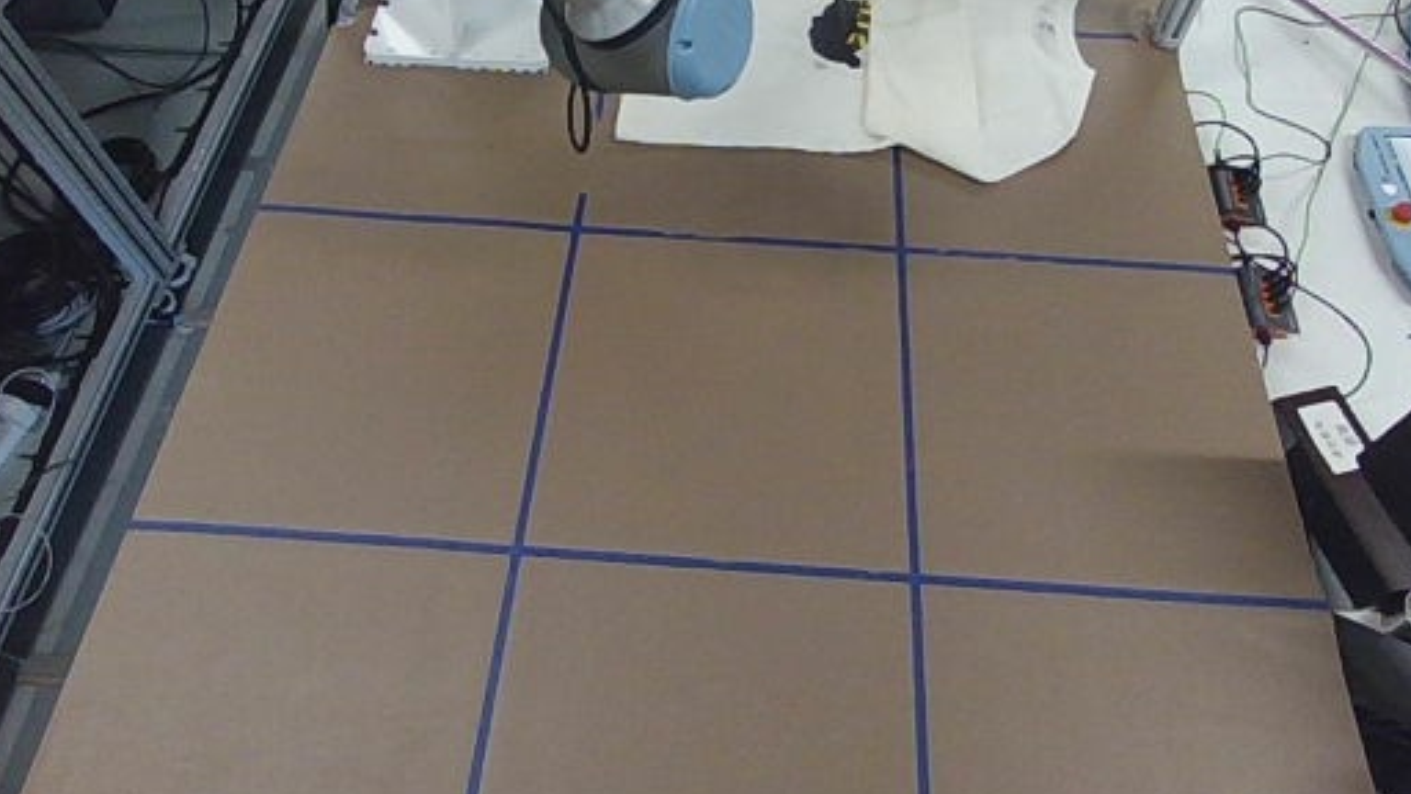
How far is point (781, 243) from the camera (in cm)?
124.7
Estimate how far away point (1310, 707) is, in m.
0.94
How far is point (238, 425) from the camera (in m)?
1.11
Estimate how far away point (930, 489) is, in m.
1.06
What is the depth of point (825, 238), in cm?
125.4
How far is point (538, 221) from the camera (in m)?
1.27
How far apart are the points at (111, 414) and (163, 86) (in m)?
0.85
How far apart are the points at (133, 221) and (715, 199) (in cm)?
136.9
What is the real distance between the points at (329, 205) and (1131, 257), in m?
0.99
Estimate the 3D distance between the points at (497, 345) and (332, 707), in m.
0.40
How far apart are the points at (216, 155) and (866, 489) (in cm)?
189.8
